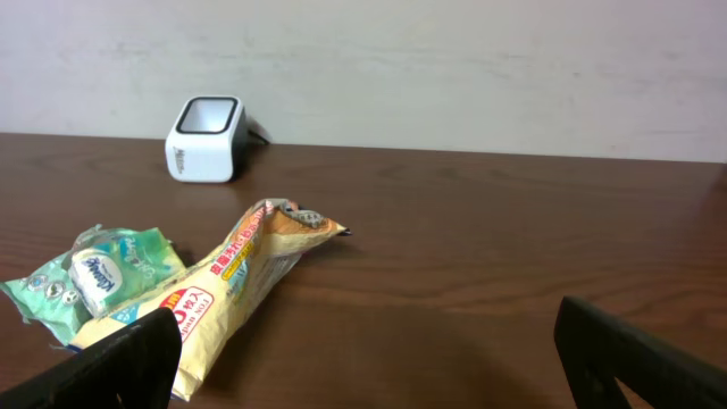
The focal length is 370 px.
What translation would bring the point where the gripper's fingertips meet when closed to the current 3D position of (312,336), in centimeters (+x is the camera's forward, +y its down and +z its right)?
(19.6, 7.1, -3.7)

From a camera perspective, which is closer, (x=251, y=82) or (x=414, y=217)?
(x=414, y=217)

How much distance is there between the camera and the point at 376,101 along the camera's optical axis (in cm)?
57.4

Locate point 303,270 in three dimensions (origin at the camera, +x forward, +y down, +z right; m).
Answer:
(0.355, 0.066, -0.054)

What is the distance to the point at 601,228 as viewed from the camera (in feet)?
1.39

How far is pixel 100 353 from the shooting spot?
7.0 cm

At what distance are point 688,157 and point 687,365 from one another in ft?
2.35

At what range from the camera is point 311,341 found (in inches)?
11.27

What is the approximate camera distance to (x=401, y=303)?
321 mm

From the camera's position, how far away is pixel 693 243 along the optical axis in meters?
0.40

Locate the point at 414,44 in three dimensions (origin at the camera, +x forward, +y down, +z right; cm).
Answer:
(52.9, -22.7, 7.8)

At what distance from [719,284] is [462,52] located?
0.40 meters

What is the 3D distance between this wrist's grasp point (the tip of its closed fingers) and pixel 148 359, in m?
0.05

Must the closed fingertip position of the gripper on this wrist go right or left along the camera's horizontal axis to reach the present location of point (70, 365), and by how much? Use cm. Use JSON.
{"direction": "left", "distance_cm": 5.3}

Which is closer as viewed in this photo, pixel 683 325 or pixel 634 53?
pixel 683 325

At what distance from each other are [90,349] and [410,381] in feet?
0.75

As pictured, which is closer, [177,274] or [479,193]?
[177,274]

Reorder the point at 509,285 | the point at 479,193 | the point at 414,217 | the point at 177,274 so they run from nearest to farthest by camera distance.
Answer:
1. the point at 177,274
2. the point at 509,285
3. the point at 414,217
4. the point at 479,193

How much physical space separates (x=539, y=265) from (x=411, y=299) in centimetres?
14.2

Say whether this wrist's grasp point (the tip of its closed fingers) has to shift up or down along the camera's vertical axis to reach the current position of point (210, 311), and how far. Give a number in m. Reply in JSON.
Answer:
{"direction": "down", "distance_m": 0.033}

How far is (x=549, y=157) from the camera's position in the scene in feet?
1.94

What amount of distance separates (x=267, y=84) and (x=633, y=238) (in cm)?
52.8

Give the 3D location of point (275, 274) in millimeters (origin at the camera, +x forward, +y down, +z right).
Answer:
(318, 62, -73)

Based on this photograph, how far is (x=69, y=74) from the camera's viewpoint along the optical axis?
0.58 m

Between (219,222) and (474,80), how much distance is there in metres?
0.41

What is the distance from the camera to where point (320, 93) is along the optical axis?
573 millimetres

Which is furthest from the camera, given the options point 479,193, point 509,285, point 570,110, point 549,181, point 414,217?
point 570,110
